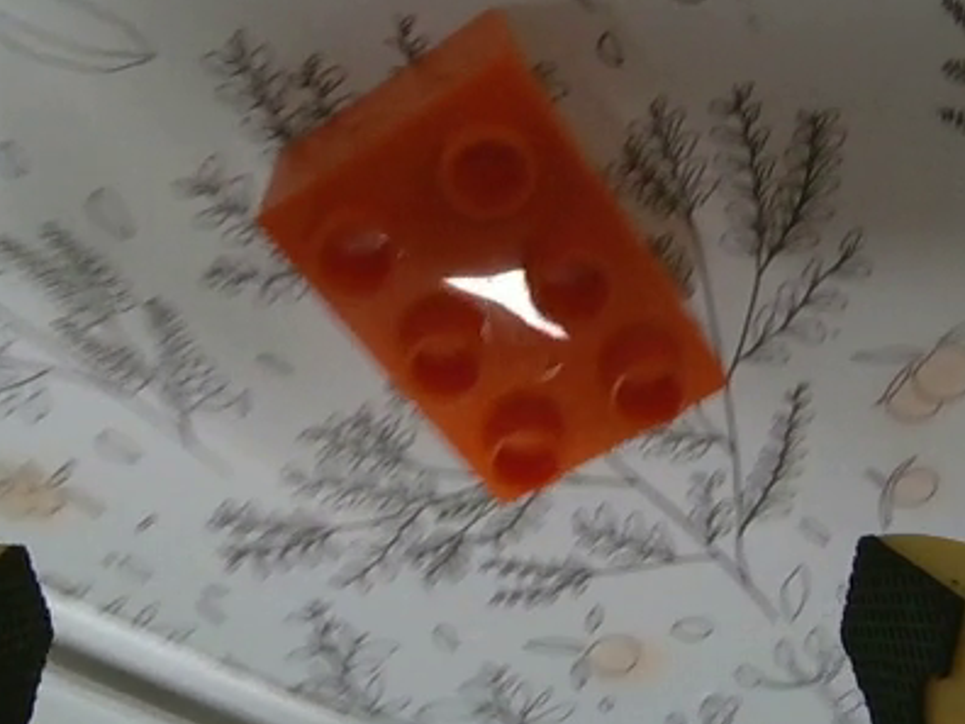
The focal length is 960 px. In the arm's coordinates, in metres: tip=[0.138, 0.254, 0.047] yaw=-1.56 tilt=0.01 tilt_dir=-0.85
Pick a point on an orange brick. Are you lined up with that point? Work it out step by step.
Orange brick: pixel (491, 286)
Where the gripper would land: (443, 461)
Error right in the image ~ 0.005 m
Error up in the image ~ 0.023 m
Image right, in the arm's axes = (cos(yaw), sin(yaw)) = (cos(-1.56), sin(-1.56)) = (0.011, -1.000)
Image up, in the arm's axes = (-sin(yaw), cos(yaw)) = (1.000, 0.011)
Move = error right * image right + error up * image up = 0.005 * (0.011, -1.000) + 0.023 * (1.000, 0.011) = (0.023, -0.005) m
New position = tip + move = (0.138, 0.254) + (0.023, -0.005) = (0.161, 0.249) m
Distance to move = sqrt(0.023**2 + (-0.005)**2) = 0.024 m
Lined up (within 0.02 m)? 0.024 >= 0.02, so no
